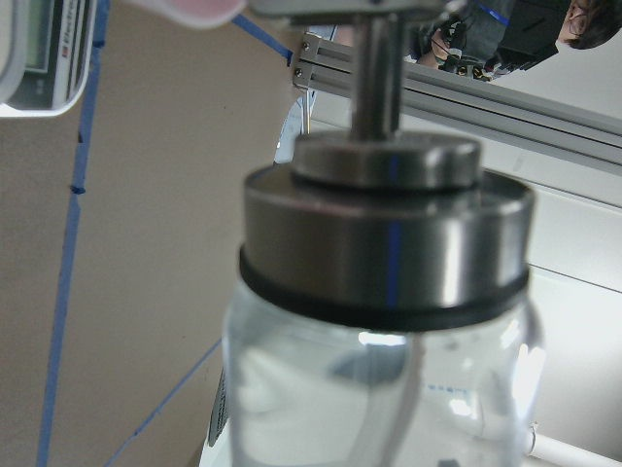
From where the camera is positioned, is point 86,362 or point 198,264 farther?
point 198,264

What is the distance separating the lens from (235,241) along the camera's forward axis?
1.891 feet

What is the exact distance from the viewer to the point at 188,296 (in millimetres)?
467

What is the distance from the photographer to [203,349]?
585mm

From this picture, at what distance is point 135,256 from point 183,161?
0.084 meters

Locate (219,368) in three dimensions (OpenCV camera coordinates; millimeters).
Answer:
(-146, 213, 704)

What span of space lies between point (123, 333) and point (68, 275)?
0.349ft

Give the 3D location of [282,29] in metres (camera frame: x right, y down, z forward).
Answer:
(-0.031, -0.212, 0.472)

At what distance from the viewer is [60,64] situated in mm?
179

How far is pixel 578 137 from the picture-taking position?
52.3 centimetres

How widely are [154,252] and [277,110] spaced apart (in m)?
0.284

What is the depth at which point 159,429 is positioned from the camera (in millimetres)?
513

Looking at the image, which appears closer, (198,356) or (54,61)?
(54,61)

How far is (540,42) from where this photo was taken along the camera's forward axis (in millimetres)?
1075

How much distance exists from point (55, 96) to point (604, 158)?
557mm

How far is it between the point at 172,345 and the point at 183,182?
19.1 cm

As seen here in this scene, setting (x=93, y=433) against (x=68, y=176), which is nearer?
(x=68, y=176)

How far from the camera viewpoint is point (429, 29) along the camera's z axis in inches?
59.00

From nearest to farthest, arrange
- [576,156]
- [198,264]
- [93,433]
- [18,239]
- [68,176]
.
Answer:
[18,239], [68,176], [93,433], [198,264], [576,156]

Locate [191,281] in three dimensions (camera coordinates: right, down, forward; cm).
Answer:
(-12.5, 5.2, 46.7)

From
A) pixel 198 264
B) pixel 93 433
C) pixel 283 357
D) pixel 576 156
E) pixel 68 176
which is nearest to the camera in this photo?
pixel 68 176

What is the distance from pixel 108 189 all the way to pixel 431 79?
1.351ft

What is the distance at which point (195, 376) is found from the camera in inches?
23.11
